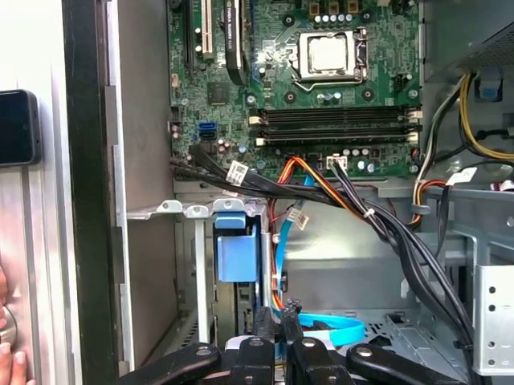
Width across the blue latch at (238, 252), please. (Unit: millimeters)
roughly 22 mm

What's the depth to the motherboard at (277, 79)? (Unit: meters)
Estimated at 0.311 m.

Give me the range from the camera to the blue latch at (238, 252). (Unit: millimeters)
Estimated at 180 mm.

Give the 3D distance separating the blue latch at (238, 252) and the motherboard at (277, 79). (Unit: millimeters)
About 199 mm apart.

